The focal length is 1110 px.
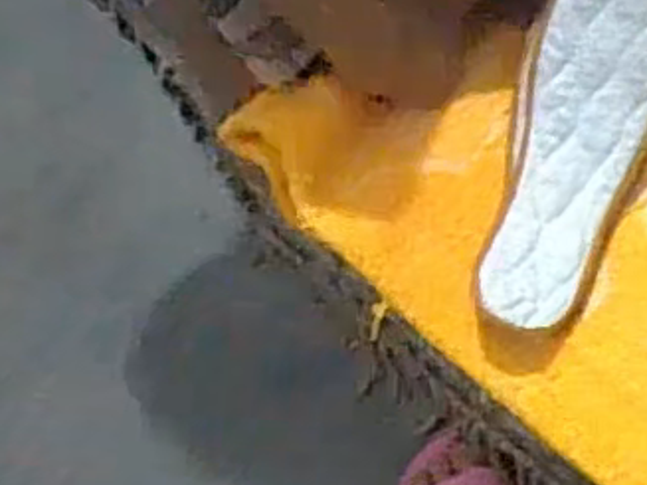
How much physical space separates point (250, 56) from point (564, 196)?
0.179m

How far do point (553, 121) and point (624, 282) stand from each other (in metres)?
0.094

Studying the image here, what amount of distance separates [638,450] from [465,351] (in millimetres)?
97

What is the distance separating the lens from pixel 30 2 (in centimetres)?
115.2

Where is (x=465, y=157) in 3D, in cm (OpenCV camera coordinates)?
(7.5, -4.5, 58.9)

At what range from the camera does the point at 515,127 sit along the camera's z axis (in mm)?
588

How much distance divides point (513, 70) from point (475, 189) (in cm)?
7.0

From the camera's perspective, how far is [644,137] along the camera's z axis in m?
0.558

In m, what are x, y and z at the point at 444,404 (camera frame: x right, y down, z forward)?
(0.097, 0.128, 0.900)

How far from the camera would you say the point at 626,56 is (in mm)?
551

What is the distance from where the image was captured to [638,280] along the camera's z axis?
548 mm

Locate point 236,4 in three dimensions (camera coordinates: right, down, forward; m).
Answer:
(-0.043, -0.120, 0.575)

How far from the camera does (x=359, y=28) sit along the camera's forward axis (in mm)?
580

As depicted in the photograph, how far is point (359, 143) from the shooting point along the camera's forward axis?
59.0 cm

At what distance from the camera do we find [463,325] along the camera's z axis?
1.852 feet

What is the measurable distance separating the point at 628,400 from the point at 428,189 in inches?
5.91

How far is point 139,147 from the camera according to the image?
1.231 m
